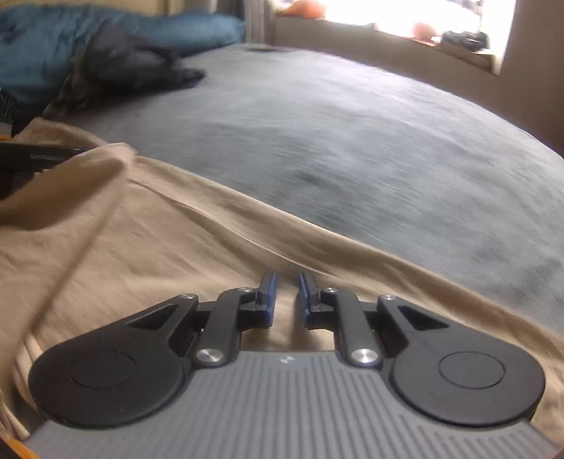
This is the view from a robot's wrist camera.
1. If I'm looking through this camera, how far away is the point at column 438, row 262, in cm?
It's roughly 17.4 centimetres from the lens.
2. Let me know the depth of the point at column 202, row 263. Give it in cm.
Maybe 15.0 centimetres.
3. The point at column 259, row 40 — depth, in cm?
Roughly 121.2 centimetres.
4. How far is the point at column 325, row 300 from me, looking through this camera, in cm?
It's about 10.4 centimetres away.
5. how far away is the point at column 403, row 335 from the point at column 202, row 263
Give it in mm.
Straight line: 119 millimetres.
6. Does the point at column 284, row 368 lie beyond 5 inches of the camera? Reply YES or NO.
NO
